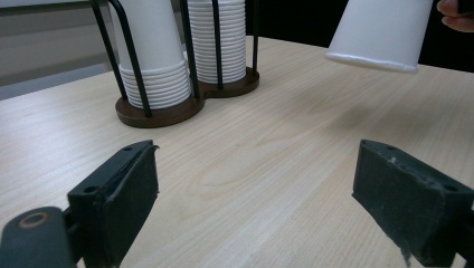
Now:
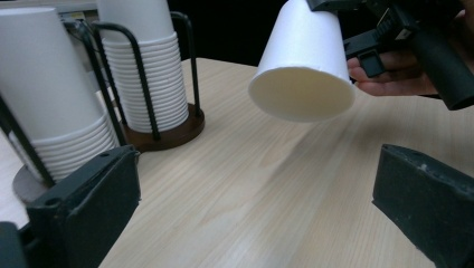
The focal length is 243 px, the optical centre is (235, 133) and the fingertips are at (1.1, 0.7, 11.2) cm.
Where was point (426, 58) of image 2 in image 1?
out of view
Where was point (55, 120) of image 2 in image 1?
[154, 54]
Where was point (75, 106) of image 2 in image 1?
[168, 47]
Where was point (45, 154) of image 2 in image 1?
[145, 82]
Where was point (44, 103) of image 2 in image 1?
[149, 40]
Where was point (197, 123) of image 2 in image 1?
[253, 80]
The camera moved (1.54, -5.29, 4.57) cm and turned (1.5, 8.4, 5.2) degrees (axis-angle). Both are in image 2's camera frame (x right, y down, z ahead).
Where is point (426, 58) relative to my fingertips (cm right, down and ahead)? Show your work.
Match in image 1: out of view, so can't triangulate
Depth ≈ 20.2 cm
Right of the camera ≈ 16.1 cm
Down from the camera ≈ -6.3 cm
Offset = (right, down, depth) − fingertips = (16.1, -6.3, 20.2) − (1.1, 0.7, 11.2) = (15.0, -7.0, 9.0) cm
If I closed now, would that point be between the fingertips? no
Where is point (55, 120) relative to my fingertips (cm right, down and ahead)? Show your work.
Match in image 1: (154, 54)
Lens distortion: small
Corrected for the turn = (154, 54) rotated by (-1.5, -8.4, -5.2) degrees = (106, 66)
Parallax in y = 66 − 120 = -54 px
Pixels from centre = 66 − 133 = -67 px
Depth = (focal length × move down − pixels from centre × move ahead) / parallax = (243 × (-5.29) − (-67) × 4.57) / (-54) = (-1285.47 − (-306.19)) / (-54) = -979.28 / (-54) = 18.1 cm
Right of the camera ≈ -13.6 cm
Down from the camera ≈ -1.0 cm
Offset = (right, down, depth) − fingertips = (-13.6, -1.0, 18.1) − (1.1, 0.7, 11.2) = (-14.7, -1.7, 6.9) cm
If I closed now, would that point be between the fingertips? no
